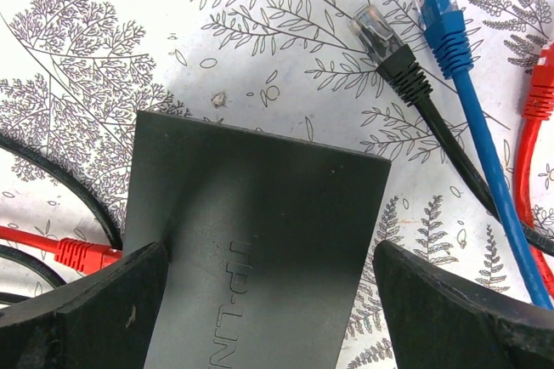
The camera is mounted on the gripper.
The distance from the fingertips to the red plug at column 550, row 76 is 13 cm.
